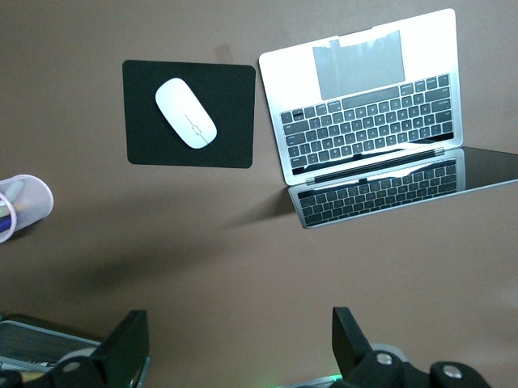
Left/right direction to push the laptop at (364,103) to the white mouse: left.
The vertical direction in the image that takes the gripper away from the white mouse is down.
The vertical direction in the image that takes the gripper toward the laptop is up.
